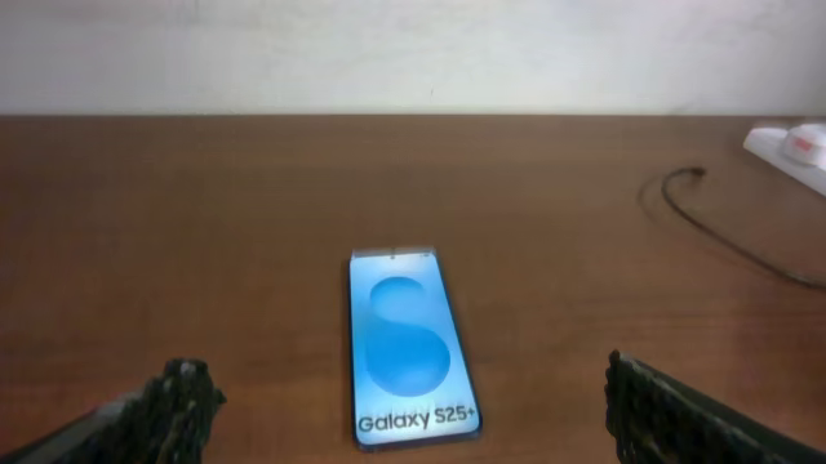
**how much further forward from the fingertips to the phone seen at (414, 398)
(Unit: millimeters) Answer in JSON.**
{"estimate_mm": 115}

